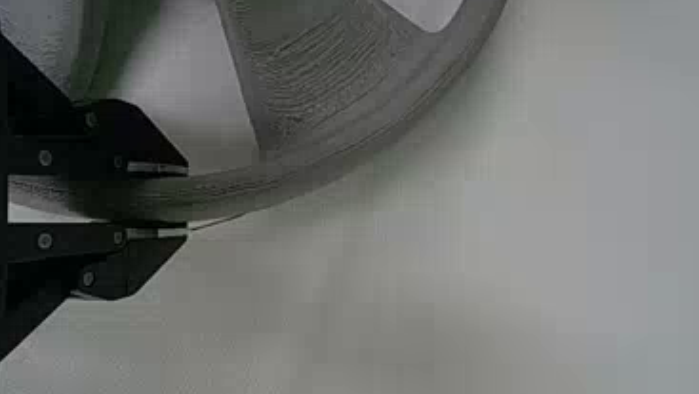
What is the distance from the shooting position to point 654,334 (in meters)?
0.221

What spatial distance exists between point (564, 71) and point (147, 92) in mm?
211

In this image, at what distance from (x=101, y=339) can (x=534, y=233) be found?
0.688 feet

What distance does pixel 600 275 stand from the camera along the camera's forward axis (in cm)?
21.7

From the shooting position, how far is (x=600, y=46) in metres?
0.224

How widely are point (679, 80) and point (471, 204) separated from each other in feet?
0.481

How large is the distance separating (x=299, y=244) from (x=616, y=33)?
208mm

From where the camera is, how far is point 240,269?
186 mm

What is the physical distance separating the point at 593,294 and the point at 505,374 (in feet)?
0.210

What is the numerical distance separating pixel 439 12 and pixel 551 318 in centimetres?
17.0

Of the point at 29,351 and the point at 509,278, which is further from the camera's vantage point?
the point at 509,278

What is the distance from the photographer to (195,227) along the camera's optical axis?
0.185 m

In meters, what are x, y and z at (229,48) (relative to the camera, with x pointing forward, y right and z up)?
(0.187, -0.054, 0.067)

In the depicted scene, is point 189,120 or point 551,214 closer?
point 189,120

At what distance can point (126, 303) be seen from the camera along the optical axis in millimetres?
178

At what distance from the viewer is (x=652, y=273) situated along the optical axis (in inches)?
8.74

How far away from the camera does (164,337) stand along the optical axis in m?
0.180

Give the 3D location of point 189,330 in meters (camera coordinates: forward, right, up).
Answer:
(0.182, -0.071, -0.059)

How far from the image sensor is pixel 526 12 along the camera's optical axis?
218mm

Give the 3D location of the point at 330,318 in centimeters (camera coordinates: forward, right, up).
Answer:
(19.2, -0.9, -5.7)

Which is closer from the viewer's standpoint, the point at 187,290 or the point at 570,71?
the point at 187,290
